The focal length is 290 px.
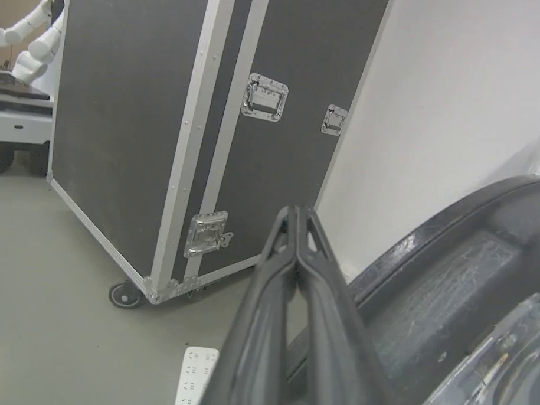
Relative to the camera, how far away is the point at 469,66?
0.820 meters

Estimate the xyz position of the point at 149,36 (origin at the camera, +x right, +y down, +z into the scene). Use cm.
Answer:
(-27.8, -38.3, 68.1)

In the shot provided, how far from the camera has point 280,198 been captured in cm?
99.8

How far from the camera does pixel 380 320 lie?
12.3 cm

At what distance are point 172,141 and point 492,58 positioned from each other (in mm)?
935

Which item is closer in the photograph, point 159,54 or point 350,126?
point 159,54

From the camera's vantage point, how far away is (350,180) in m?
1.147

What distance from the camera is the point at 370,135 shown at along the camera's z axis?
3.514ft

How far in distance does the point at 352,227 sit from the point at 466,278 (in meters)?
1.065

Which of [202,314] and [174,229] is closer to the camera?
[174,229]

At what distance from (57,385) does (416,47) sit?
137.2 centimetres

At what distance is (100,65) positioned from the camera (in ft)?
2.790

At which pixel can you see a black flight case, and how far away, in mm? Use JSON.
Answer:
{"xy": [160, 109], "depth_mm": 676}

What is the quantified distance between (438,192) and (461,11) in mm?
582

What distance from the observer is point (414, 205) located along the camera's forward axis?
979 millimetres

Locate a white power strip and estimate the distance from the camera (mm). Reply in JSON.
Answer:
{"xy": [192, 375], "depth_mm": 760}

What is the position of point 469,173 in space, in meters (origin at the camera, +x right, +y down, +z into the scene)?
(0.632, -0.090, 0.849)

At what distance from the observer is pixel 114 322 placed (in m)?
0.873
